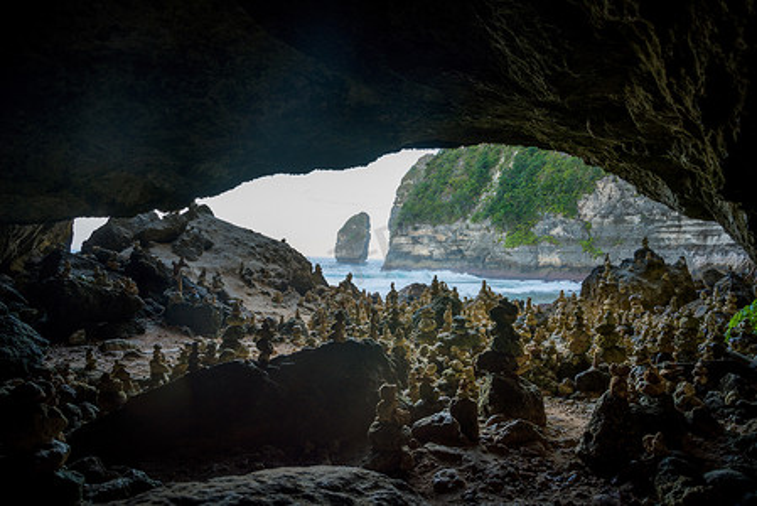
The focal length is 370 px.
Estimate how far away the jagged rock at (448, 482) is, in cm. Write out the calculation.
Endpoints: (431, 481), (464, 481)
Actual size: about 30.4 cm
Apparent size = 464 - 431 = 33 px
Distance = focal length * actual size / apparent size = 370 * 30.4 / 33 = 340.8 cm
